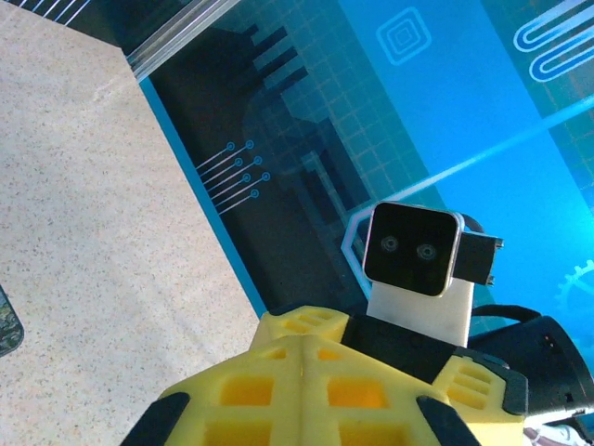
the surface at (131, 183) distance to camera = 57.3 centimetres.
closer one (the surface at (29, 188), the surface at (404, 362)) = The surface at (404, 362).
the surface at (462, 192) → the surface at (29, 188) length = 63.9 centimetres.
